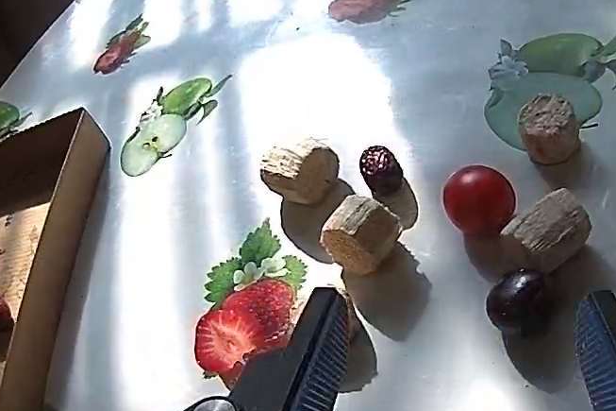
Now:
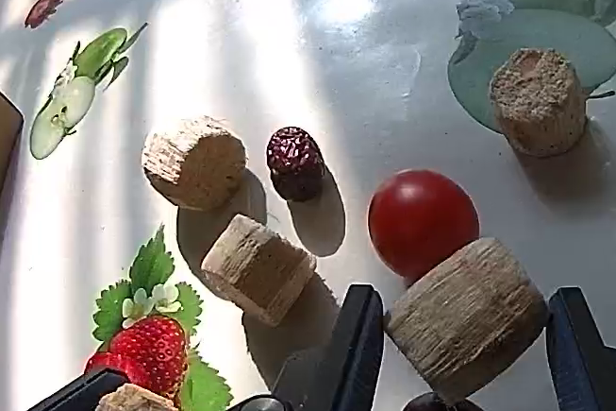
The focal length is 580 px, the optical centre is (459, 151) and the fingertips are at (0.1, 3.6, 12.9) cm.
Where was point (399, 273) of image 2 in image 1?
[463, 230]
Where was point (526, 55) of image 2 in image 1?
[541, 98]
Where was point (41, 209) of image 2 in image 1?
[139, 212]
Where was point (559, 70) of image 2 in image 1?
[563, 106]
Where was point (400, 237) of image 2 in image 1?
[466, 205]
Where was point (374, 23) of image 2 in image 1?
[428, 80]
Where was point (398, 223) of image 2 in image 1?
[465, 197]
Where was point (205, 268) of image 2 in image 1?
[325, 230]
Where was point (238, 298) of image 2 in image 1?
[348, 252]
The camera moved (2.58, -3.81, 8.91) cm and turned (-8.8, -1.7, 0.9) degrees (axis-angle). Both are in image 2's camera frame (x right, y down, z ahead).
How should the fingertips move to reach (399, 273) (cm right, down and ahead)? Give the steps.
Same point in image 1: (463, 230)
Lens distortion: small
Corrected for the turn = (463, 230) rotated by (8.8, 1.7, -0.9) degrees = (481, 140)
Shift in y = 140 - 273 = -133 px
Pixels from centre = 140 - 151 = -11 px
Depth = (focal length × move down - pixels from centre × move ahead) / shift = (580 × (-3.81) - (-11) × 8.91) / (-133) = (-2209.8 - (-98.01)) / (-133) = -2111.79 / (-133) = 15.9 cm
Right of the camera = (x - centre x) × depth / focal length = (399 - 459) × 15.9 / 580 = -1.6 cm
Down from the camera = (y - centre y) × depth / focal length = (273 - 151) × 15.9 / 580 = 3.3 cm
From the fingertips = (right, down, depth) - fingertips = (-1.6, 3.3, 15.9) - (0.1, 3.6, 12.9) = (-1.7, -0.3, 3.0) cm
Between the fingers? no
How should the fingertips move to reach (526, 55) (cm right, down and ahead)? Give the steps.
Same point in image 1: (541, 98)
Lens distortion: small
Corrected for the turn = (541, 98) rotated by (8.8, 1.7, -0.9) degrees = (560, 4)
Shift in y = 4 - 55 = -51 px
Pixels from centre = 4 - 151 = -147 px
Depth = (focal length × move down - pixels from centre × move ahead) / shift = (580 × (-3.81) - (-147) × 8.91) / (-51) = (-2209.8 - (-1309.77)) / (-51) = -900.03 / (-51) = 17.6 cm
Right of the camera = (x - centre x) × depth / focal length = (526 - 459) × 17.6 / 580 = 2.0 cm
Down from the camera = (y - centre y) × depth / focal length = (55 - 151) × 17.6 / 580 = -2.9 cm
From the fingertips = (right, down, depth) - fingertips = (2.0, -2.9, 17.6) - (0.1, 3.6, 12.9) = (1.9, -6.5, 4.7) cm
Between the fingers? no
